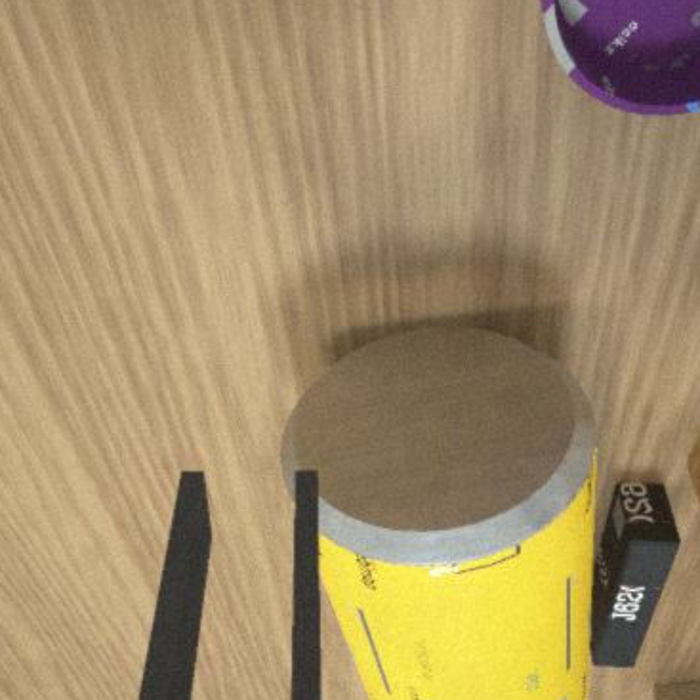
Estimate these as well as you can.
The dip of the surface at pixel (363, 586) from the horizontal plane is 28°.
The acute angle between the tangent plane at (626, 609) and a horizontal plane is 0°.
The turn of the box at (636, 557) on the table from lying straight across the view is 85°.
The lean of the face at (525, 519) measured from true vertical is 37°.
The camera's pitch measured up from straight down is 41°.
